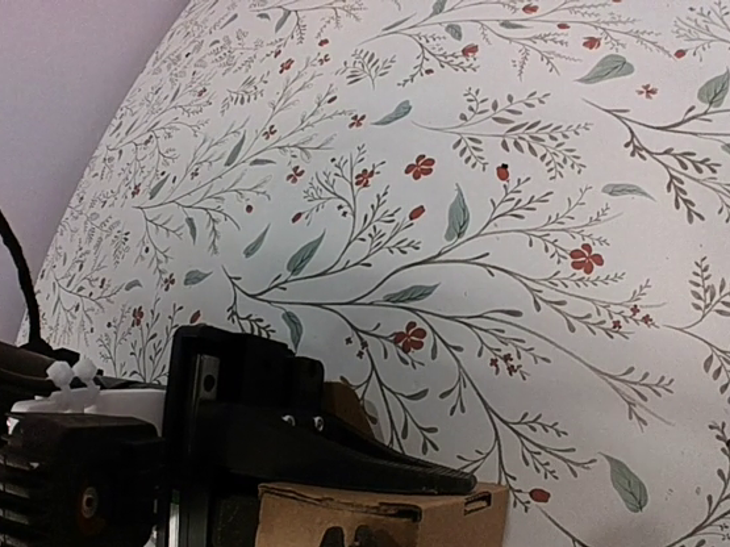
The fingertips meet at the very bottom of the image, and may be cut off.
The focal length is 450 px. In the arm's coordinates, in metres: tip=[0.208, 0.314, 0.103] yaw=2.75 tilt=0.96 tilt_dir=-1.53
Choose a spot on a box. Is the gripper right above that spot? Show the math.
Box: at (442, 539)
Where the gripper would land: (358, 541)
Gap right in the picture ≈ 0.013 m
Gap up in the picture ≈ -0.002 m
Picture right, in the arm's axes = (cos(yaw), sin(yaw)) = (cos(2.75), sin(2.75)) = (-0.924, 0.382)
Picture up, in the arm's axes = (-sin(yaw), cos(yaw)) = (-0.382, -0.924)
Move = gap right × picture right + gap up × picture up = 0.013 × (-0.924, 0.382) + (-0.002) × (-0.382, -0.924) = (-0.011, 0.007) m
Goal = tip + move = (0.208, 0.314) + (-0.011, 0.007) = (0.197, 0.321) m
Distance to move = √((-0.011)² + 0.007²) = 0.013 m
Lined up (within 0.02 m)? 0.013 < 0.02, so yes
